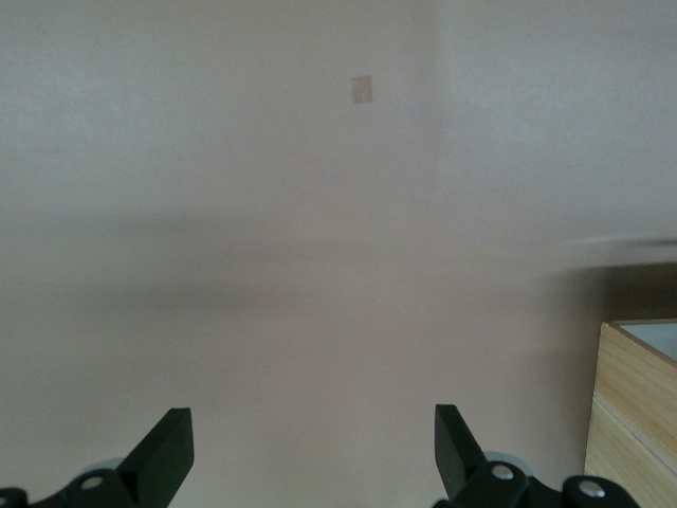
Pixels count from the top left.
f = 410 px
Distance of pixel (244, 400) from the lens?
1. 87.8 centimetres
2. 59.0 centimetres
2. 59.0 centimetres
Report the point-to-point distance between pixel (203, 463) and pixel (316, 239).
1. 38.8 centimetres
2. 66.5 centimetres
1. 38.8 centimetres
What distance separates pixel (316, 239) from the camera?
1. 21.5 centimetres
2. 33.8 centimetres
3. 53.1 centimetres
3. 53.1 centimetres
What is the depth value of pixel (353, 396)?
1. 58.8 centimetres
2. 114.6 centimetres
1. 58.8 centimetres
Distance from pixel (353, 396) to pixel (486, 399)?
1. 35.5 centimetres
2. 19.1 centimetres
2. 19.1 centimetres
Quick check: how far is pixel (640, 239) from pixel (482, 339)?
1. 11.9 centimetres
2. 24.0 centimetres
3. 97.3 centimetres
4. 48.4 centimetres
2. 24.0 centimetres
